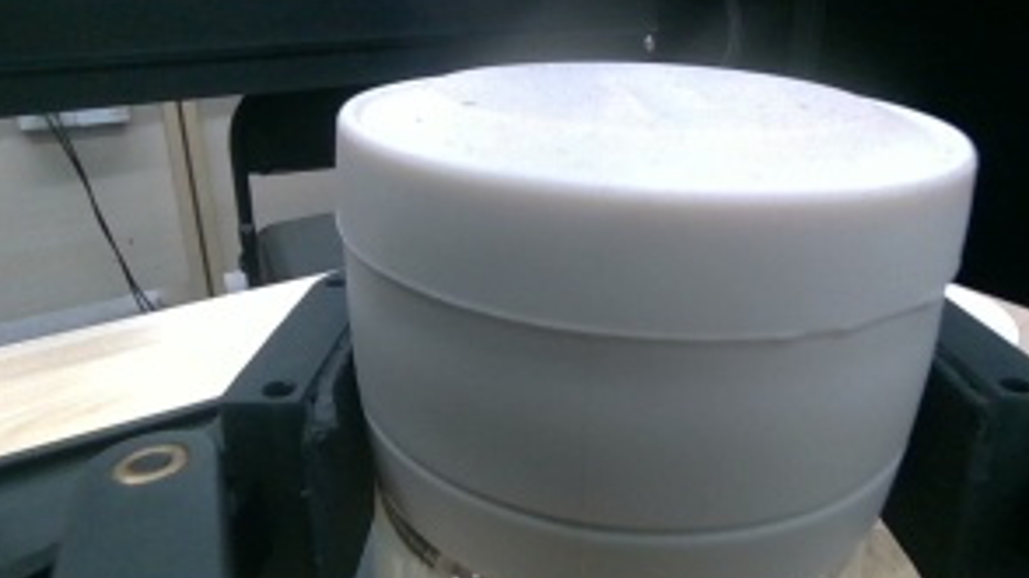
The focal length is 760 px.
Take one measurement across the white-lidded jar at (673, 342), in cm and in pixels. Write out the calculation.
Real size ≈ 5.2 cm
Edges: (354, 331), (928, 351)
Size in the image = √((928 − 354)² + (351 − 331)²) = 574 px
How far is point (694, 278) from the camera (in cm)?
5.5
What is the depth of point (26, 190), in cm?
133.3
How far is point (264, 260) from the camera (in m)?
1.240
